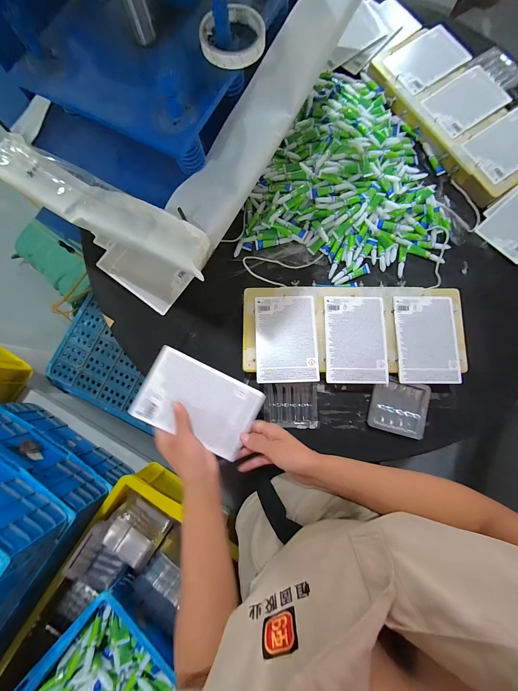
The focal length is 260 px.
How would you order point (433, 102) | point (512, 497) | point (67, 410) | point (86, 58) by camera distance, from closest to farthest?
point (86, 58)
point (433, 102)
point (67, 410)
point (512, 497)

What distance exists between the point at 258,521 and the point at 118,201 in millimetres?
542

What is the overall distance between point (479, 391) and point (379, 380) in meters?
0.973

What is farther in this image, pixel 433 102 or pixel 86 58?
pixel 433 102

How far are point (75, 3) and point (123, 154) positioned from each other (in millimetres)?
207

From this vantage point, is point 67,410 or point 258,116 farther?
point 67,410

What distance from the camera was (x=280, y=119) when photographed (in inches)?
17.31

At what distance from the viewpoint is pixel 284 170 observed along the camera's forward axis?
1.850 feet

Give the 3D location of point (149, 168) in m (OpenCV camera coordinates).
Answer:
(-0.181, -0.292, 0.433)

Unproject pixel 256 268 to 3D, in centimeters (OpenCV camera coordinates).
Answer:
(-0.5, -16.6, 56.6)

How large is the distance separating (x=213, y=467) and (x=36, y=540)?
0.283m

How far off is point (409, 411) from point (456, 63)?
779 mm

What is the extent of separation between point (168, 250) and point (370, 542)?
44.5 centimetres

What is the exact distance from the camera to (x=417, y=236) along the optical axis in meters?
0.566

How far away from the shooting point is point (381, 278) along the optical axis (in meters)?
0.563

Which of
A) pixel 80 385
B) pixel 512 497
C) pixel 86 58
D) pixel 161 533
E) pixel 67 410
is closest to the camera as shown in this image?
pixel 86 58

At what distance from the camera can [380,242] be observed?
0.560m

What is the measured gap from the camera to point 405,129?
0.616 m

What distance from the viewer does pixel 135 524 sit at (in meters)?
0.501

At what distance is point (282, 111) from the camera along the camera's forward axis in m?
0.438

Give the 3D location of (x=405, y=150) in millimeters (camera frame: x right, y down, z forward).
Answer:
(338, -449, 603)

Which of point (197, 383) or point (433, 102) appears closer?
point (197, 383)

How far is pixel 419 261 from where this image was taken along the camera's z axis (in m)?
0.590
